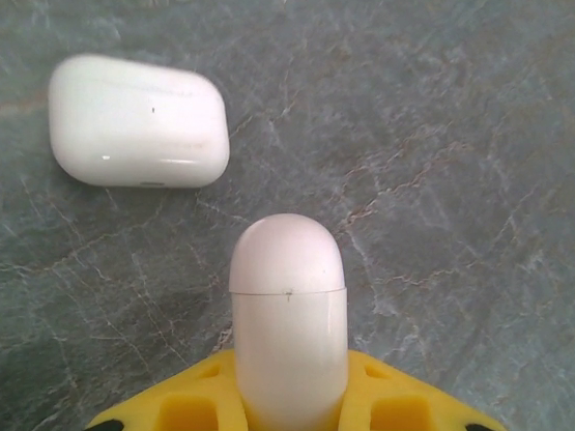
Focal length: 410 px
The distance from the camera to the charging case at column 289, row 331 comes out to 6.5 cm.
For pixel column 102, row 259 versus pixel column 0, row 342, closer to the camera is pixel column 0, row 342.
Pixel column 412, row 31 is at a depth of 27.9 cm.
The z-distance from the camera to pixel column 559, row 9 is 45.4 cm.
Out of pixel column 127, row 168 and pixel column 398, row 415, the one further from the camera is pixel column 127, row 168.
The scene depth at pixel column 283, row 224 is 7.4 cm.
